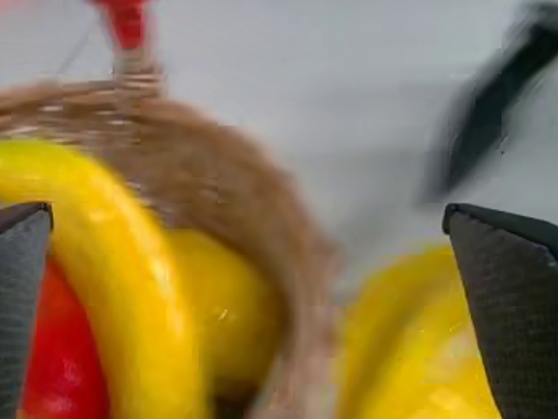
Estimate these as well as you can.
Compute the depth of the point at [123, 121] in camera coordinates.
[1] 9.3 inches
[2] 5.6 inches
[1] 9.3 inches
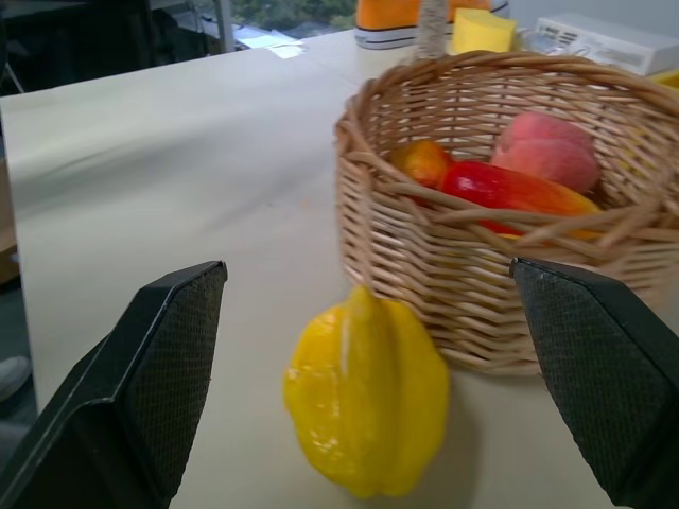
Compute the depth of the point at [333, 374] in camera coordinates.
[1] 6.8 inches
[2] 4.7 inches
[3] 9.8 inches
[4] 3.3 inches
[1] 6.8 inches
